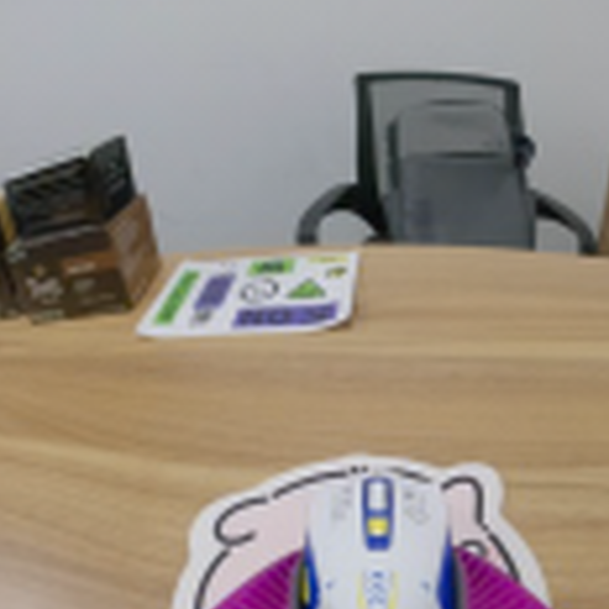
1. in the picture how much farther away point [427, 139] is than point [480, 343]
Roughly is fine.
Approximately 71 cm
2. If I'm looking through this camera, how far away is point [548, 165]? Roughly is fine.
Approximately 140 cm
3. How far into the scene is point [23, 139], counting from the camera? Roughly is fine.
Approximately 174 cm
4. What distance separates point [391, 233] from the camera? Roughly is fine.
Approximately 116 cm
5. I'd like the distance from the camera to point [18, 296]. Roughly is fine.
Approximately 46 cm
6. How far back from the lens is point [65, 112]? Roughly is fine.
Approximately 165 cm
